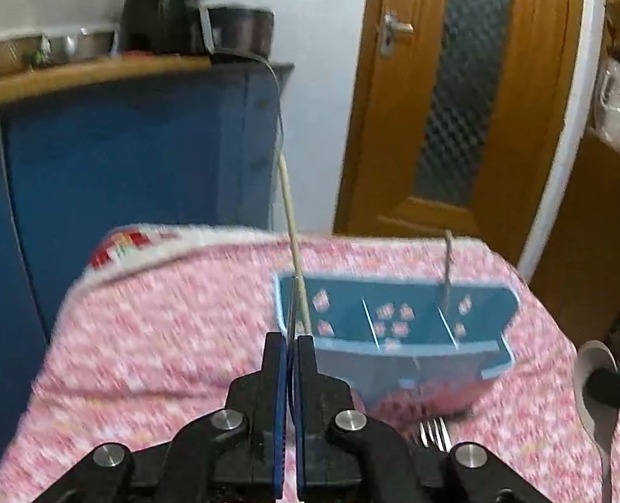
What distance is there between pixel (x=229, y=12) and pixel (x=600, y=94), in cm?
135.8 cm.
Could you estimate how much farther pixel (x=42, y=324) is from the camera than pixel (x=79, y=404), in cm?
25.2 cm.
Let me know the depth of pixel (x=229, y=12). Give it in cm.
113.2 cm.
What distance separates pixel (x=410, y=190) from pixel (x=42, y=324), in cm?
137.8 cm.
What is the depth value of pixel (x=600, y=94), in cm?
99.2 cm.
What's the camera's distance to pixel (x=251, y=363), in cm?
32.3 cm.
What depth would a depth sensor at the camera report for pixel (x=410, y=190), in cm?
153.0 cm.
